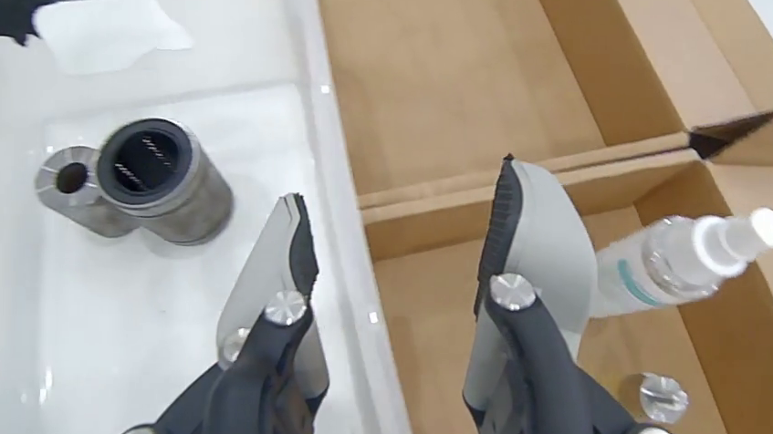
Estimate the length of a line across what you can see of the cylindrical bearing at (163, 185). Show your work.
Actual size ≈ 5.1 cm
Edge pixels: (138, 223), (196, 139)
Size in pixels = √((196 - 138)² + (223 - 139)²) = 102 px
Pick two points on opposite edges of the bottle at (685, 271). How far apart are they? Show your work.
Actual size ≈ 4.0 cm
Edge pixels: (676, 217), (691, 301)
Size in pixels = √((691 - 676)² + (301 - 217)²) = 85 px
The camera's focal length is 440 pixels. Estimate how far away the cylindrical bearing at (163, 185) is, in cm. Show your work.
Distance from the camera = focal length × actual size / size in pixels = 440 × 5.1 / 102 = 22.0 cm
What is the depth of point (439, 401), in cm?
25.1
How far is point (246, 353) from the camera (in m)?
0.080
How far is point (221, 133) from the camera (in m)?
0.301
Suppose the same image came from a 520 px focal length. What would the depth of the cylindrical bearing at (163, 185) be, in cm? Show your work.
Distance from the camera = focal length × actual size / size in pixels = 520 × 5.1 / 102 = 26.0 cm
